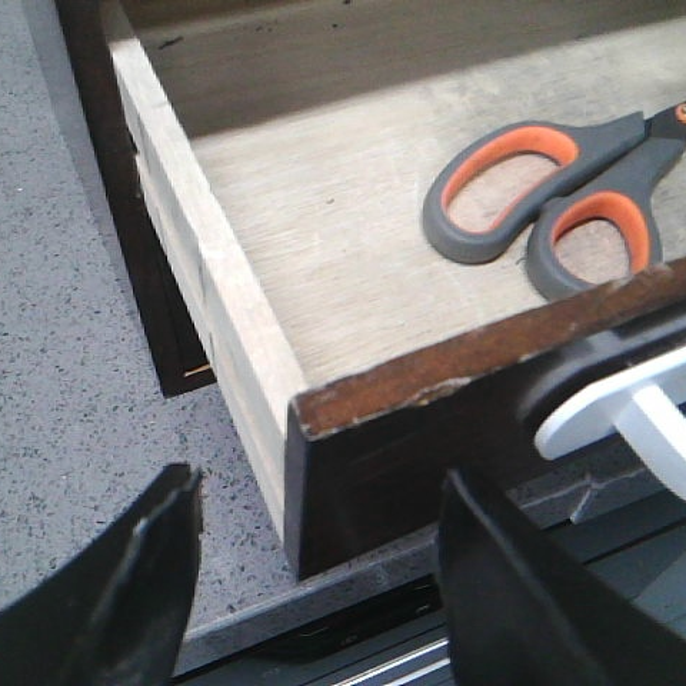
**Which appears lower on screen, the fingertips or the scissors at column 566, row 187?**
the fingertips

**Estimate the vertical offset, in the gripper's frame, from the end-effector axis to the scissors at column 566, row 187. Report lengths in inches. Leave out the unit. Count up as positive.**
1.0

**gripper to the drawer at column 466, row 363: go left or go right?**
right

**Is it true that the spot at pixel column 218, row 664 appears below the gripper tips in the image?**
yes

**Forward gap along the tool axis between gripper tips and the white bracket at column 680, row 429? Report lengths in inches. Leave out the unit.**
1.4

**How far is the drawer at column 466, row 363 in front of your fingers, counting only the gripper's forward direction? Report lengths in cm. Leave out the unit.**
1.7

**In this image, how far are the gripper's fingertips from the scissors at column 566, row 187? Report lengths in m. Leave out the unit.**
0.177

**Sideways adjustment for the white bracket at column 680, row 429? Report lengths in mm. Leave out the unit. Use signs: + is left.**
-77

